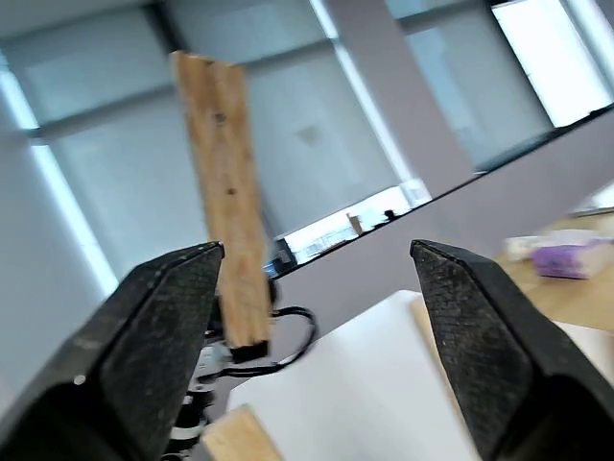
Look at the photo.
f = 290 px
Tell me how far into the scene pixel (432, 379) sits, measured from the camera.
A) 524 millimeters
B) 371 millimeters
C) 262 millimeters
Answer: A) 524 millimeters
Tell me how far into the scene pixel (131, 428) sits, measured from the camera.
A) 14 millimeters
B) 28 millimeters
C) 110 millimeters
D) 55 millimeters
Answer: D) 55 millimeters
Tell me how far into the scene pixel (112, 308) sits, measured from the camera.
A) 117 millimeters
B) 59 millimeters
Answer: B) 59 millimeters
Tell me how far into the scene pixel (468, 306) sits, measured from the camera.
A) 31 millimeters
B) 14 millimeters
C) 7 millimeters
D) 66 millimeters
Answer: D) 66 millimeters
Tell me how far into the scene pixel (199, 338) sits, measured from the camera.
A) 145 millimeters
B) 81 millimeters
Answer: B) 81 millimeters
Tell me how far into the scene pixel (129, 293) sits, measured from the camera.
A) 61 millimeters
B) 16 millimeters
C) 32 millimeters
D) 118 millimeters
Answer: A) 61 millimeters
